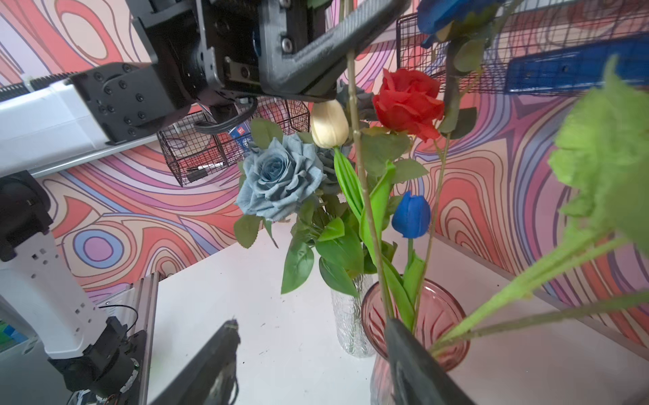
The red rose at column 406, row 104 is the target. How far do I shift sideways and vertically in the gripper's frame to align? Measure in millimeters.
right 89 mm, then up 69 mm
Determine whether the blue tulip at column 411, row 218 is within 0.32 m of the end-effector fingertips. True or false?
true
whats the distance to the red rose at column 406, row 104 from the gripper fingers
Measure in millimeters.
approximately 207 mm
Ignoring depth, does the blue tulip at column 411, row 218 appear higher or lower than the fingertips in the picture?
higher
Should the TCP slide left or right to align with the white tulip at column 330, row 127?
right
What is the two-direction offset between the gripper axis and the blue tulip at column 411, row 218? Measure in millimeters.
right 98 mm, then down 29 mm
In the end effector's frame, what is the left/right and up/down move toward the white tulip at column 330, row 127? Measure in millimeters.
right 12 mm, then up 55 mm
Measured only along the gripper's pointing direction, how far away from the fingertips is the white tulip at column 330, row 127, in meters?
approximately 0.138 m
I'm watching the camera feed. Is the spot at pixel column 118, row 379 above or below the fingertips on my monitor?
below
